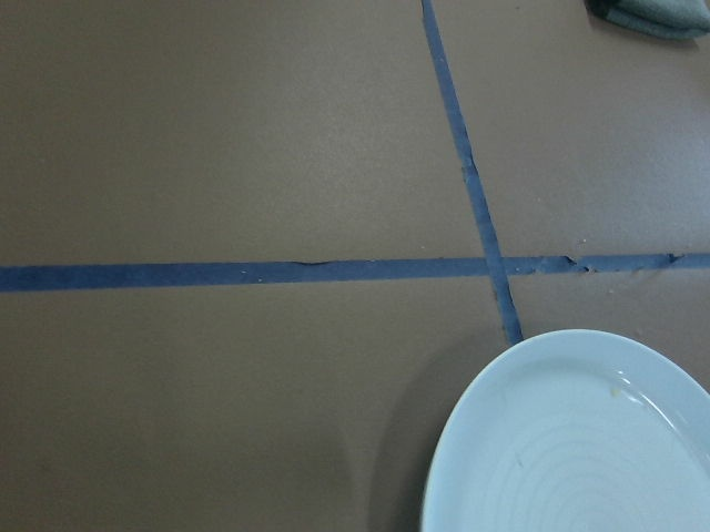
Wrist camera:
depth to the spot at 560,101 - 34.4 centimetres
depth to the spot at 367,381 - 23.4 centimetres
depth to the spot at 527,268 - 28.5 centimetres
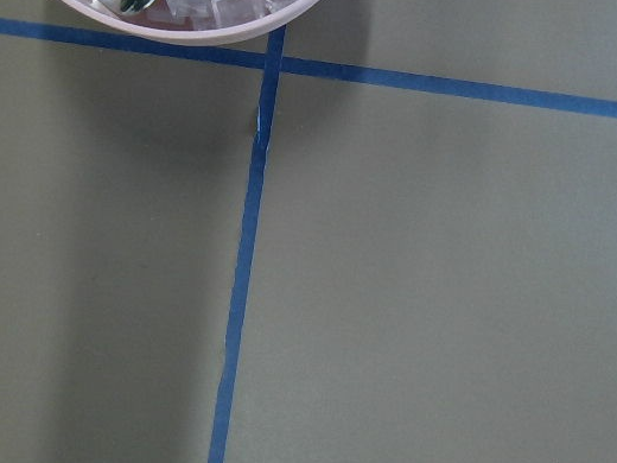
depth to the spot at 311,337 - 35.6 centimetres
depth to the spot at 563,262 - 35.8 centimetres
depth to the spot at 484,164 - 35.2 centimetres
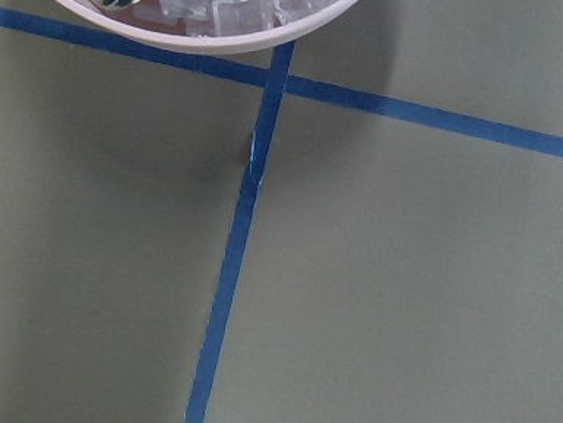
depth to the spot at 291,28 - 26.0 centimetres
depth to the spot at 75,151 - 35.3 centimetres
depth to the spot at 70,286 - 35.1 centimetres
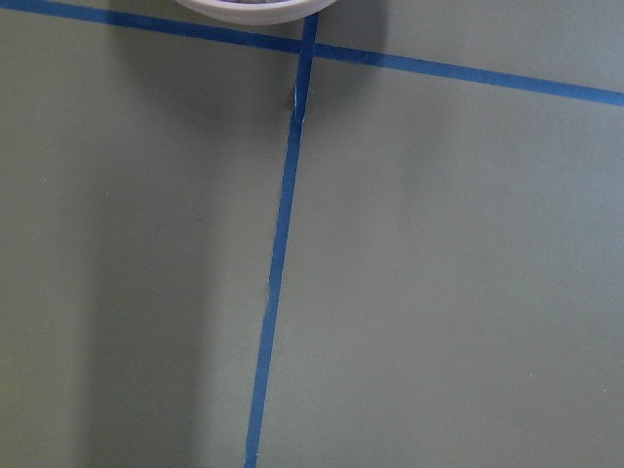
depth to the spot at 389,194 - 35.1 centimetres
depth to the spot at 181,130 - 33.8 centimetres
depth to the spot at 412,445 - 36.7 centimetres
